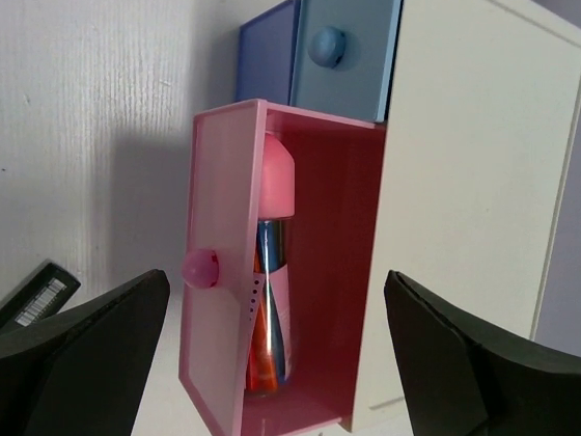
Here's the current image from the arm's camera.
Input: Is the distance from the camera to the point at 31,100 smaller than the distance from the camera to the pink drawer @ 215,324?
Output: No.
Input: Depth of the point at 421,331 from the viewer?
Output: Around 11.0 cm.
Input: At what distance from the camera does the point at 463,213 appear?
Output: Around 21.9 cm.
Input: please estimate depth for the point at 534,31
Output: Around 22.9 cm.
